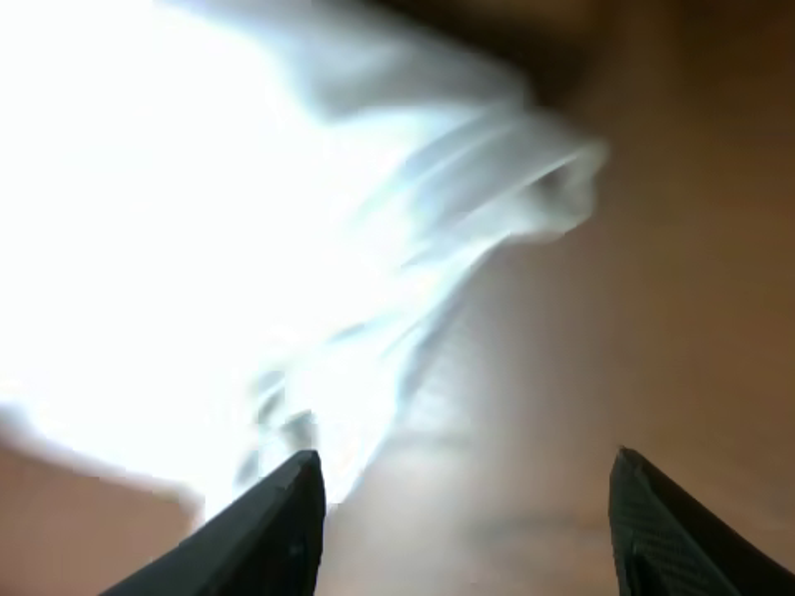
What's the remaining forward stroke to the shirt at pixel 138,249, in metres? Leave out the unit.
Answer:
0.123
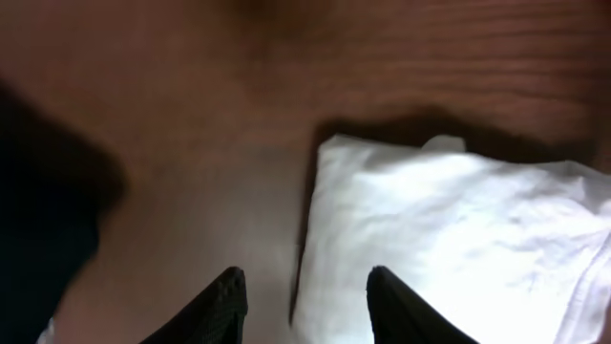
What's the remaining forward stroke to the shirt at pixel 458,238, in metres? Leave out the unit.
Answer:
0.087
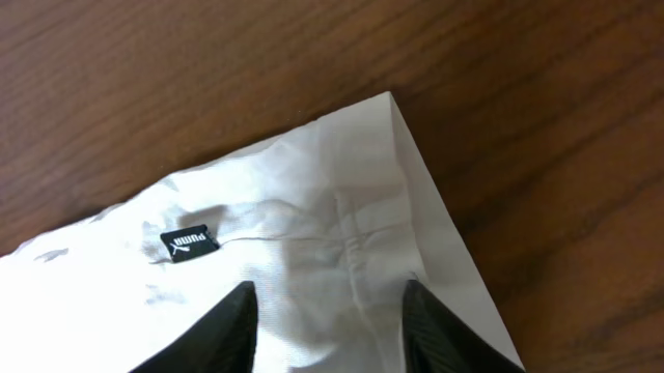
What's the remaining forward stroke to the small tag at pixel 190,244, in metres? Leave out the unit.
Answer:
0.023
